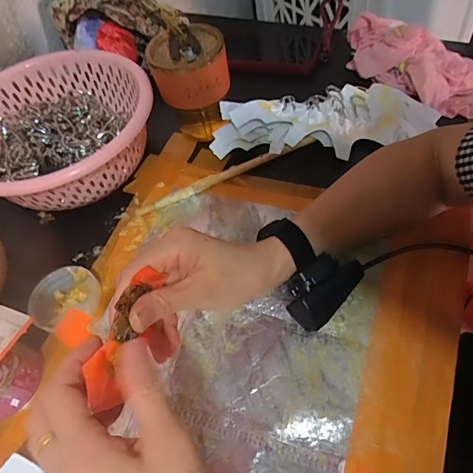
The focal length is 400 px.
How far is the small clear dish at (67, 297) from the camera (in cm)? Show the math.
Opposite edges: (27, 313), (99, 282)
Physical size ≈ 7.6 cm
Apparent size = sqrt((99 - 27)^2 + (313 - 282)^2) = 78 px
Distance = focal length * physical size / apparent size = 400 * 7.6 / 78 = 39.0 cm
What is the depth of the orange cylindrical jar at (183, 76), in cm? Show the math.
Opposite edges: (191, 23), (191, 110)
Physical size ≈ 9.9 cm
Apparent size = 110 - 23 = 87 px
Distance = focal length * physical size / apparent size = 400 * 9.9 / 87 = 45.5 cm
